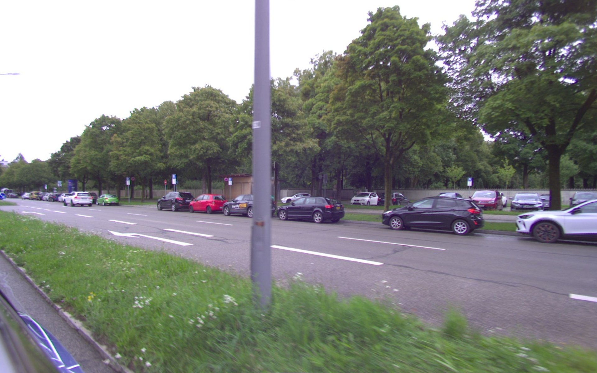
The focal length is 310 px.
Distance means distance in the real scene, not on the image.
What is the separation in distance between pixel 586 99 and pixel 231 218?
1838 cm

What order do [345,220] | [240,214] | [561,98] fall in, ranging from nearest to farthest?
[561,98]
[345,220]
[240,214]

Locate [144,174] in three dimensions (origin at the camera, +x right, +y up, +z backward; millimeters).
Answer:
(-18520, 1347, -38445)

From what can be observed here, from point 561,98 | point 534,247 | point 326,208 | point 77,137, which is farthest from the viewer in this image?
point 77,137

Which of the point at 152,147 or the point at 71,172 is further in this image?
the point at 71,172

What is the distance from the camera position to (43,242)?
7.17m

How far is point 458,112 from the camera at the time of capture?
13.6 meters

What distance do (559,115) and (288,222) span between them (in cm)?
1269

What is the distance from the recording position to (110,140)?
4574cm

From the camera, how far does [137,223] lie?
15474 millimetres

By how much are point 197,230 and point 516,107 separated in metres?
12.5

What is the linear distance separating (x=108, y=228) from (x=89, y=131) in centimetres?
3757

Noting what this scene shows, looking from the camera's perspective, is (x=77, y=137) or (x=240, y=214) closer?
(x=240, y=214)

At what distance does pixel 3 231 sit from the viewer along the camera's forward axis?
986 cm

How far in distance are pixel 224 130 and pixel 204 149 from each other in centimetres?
285

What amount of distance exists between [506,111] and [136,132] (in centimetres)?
3966

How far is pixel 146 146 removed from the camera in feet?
129

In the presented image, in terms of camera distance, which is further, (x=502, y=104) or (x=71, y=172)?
(x=71, y=172)

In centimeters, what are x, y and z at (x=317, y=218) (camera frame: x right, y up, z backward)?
(126, -169, -1623)

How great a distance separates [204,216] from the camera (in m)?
22.4

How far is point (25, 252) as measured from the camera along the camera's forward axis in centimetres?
665

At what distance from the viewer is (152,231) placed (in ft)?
39.7

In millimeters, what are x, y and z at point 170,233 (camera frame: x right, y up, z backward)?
(-4544, -1712, -11387)
